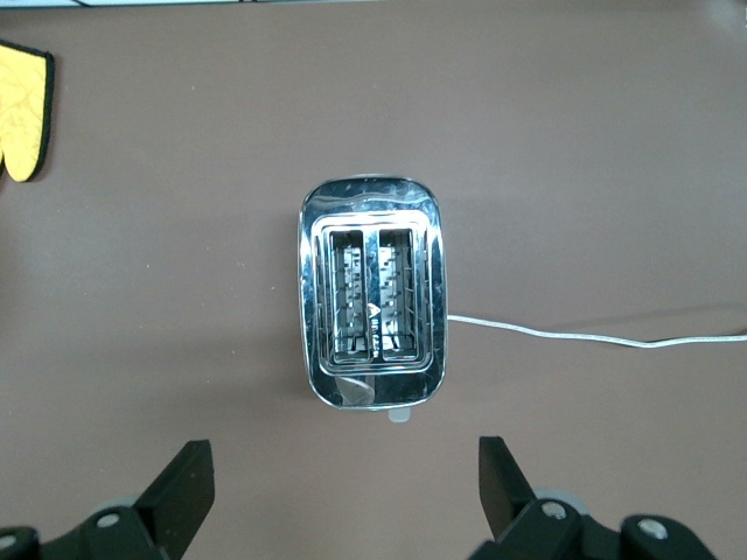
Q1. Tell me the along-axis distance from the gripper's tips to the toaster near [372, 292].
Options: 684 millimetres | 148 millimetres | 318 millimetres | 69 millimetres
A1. 318 millimetres

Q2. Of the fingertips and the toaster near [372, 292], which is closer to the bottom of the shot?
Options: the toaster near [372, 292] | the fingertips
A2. the fingertips

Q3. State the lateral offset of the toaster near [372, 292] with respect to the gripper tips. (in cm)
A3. Right by 1.0 centimetres.

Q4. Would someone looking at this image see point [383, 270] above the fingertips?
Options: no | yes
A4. yes

